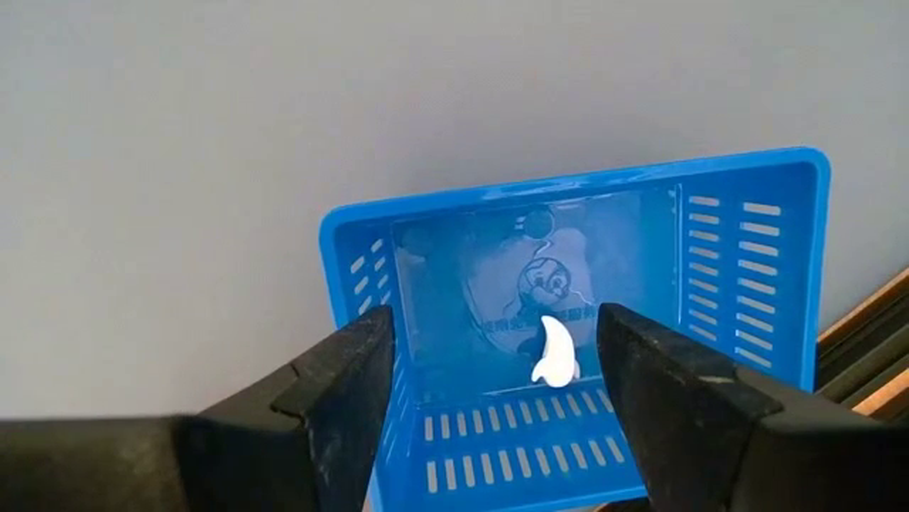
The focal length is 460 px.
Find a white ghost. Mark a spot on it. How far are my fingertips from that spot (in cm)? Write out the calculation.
Where the fingertips would meet: pixel (493, 335), depth: about 10.9 cm
White ghost: pixel (553, 353), depth: about 19.9 cm
Forward = object depth - fingertip depth = 19.9 - 10.9 = 9.0 cm
Right of the fingertips: about 3.5 cm
Down from the fingertips: about 2.3 cm
Distance = sqrt(forward^2 + right^2 + down^2) = sqrt(9.0^2 + 3.5^2 + 2.3^2) = 9.9 cm
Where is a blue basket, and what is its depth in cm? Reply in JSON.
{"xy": [739, 243], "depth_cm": 16.9}
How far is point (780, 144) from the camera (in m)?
0.19
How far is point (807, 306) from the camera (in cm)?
14.7
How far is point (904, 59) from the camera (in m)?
0.19
